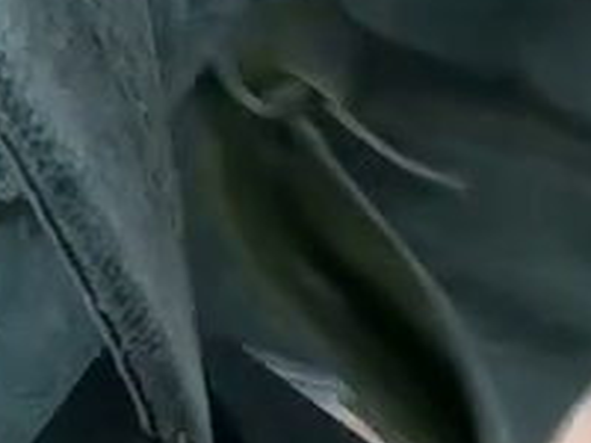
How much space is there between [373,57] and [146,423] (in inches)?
7.93

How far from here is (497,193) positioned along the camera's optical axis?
275 millimetres

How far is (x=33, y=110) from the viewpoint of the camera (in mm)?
81

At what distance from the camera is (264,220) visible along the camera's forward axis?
229 mm

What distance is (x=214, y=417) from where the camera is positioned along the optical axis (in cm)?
8.9

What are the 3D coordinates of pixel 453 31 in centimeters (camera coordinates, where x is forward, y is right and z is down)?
(26.9, 4.0, -5.1)

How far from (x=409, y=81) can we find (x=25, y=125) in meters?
0.199

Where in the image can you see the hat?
[39, 81]

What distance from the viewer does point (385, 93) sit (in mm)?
270

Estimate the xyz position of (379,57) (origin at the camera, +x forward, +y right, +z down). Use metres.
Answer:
(0.270, 0.021, -0.044)

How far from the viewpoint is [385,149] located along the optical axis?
0.879 ft

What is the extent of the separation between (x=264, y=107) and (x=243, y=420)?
0.560ft

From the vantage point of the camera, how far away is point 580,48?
269 millimetres

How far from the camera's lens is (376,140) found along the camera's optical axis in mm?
268
